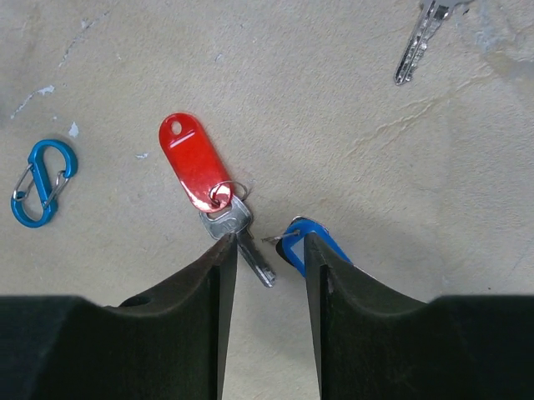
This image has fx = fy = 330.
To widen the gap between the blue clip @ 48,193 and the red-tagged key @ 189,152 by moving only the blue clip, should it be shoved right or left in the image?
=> left
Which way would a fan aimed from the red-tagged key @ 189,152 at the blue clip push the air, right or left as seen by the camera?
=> left
